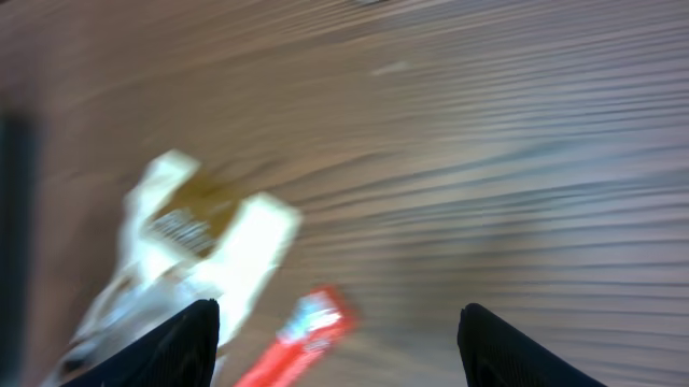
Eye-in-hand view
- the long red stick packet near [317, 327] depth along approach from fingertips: 10.2 cm
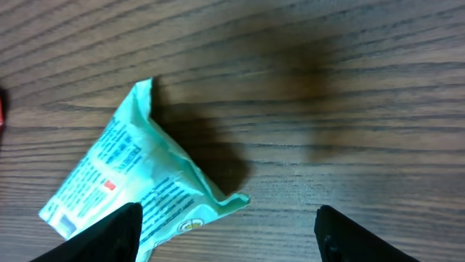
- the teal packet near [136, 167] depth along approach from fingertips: 2.3 cm
